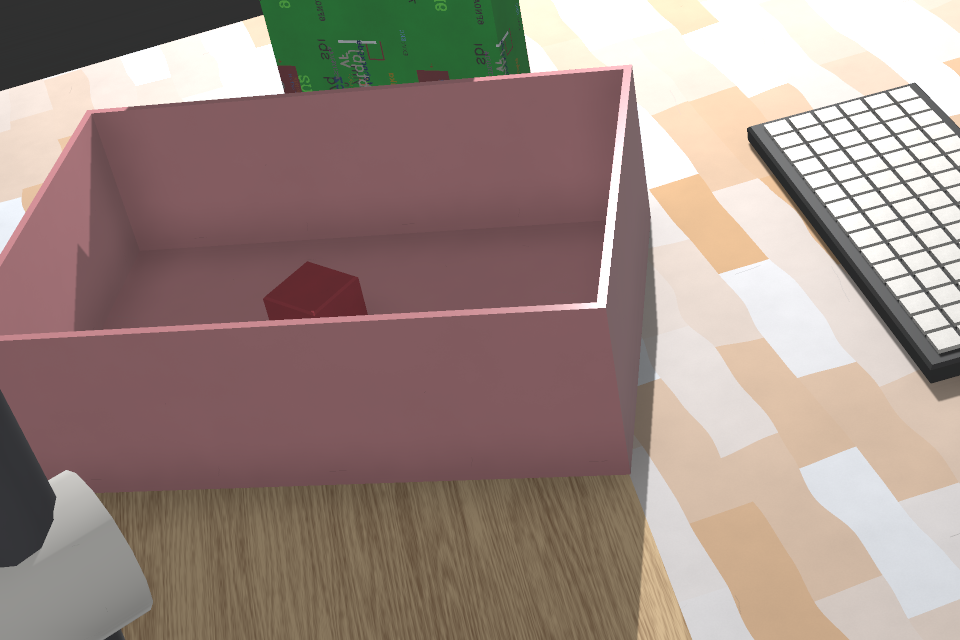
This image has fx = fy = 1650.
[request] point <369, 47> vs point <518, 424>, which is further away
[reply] point <369, 47>
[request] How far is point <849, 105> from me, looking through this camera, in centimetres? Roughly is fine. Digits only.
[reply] 119
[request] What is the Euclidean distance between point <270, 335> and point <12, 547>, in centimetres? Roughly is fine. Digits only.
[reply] 23
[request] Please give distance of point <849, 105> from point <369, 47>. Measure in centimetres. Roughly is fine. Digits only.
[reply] 36
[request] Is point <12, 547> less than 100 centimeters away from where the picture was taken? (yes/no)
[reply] Yes
